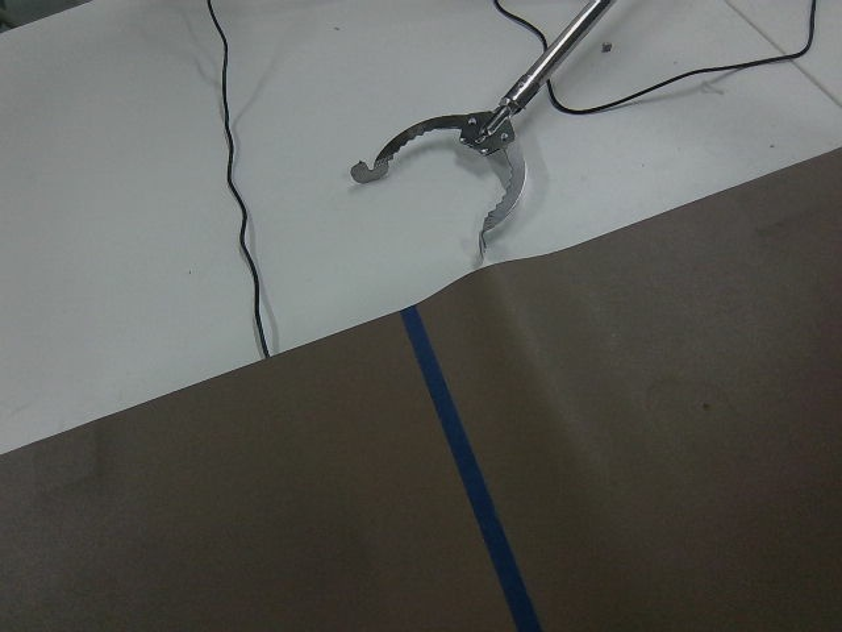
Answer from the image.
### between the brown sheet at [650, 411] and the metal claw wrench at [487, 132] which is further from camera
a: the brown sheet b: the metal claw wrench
b: the metal claw wrench

